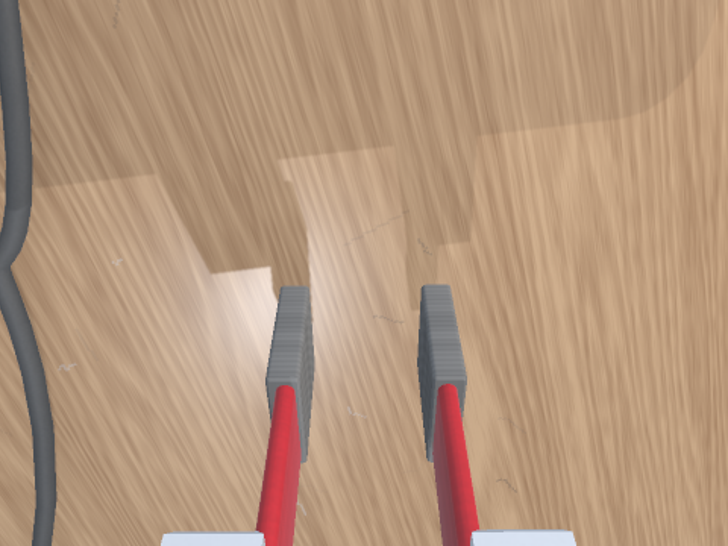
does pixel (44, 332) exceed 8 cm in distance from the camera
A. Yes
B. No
A. Yes

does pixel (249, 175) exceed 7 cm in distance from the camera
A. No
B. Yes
B. Yes

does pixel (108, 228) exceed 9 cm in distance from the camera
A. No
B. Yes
B. Yes

